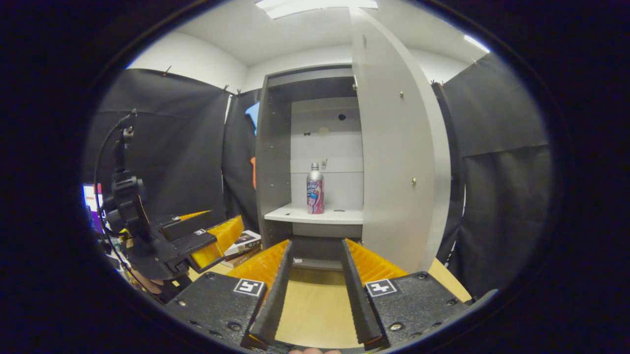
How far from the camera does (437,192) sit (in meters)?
0.09

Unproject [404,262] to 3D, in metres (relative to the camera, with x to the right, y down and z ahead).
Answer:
(0.087, 0.092, 0.119)

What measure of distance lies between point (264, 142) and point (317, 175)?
235mm

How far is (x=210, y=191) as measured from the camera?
98.0cm

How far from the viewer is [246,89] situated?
49.19 inches

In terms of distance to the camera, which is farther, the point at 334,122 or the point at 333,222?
the point at 334,122

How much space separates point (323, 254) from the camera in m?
0.57

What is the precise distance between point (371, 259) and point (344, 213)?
1.480 feet

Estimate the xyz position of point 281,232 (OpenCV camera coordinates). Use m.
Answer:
(-0.155, 0.264, 0.660)

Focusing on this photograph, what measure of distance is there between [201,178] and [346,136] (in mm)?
1016

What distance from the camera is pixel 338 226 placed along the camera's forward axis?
73.9cm

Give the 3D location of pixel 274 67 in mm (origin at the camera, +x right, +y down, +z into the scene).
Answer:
(-467, -1419, 1274)

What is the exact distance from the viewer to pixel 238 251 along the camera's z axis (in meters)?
0.66

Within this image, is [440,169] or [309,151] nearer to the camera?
[440,169]

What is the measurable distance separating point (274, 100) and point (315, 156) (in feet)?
1.16

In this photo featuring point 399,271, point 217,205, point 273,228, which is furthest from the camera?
point 217,205

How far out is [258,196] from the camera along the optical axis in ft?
1.68

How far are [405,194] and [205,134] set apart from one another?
1.31 meters

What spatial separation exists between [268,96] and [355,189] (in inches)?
23.63

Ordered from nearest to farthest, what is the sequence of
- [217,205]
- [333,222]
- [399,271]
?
[399,271] < [333,222] < [217,205]

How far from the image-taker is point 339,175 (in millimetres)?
727

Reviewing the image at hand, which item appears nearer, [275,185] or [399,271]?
[399,271]

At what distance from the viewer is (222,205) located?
106.7cm
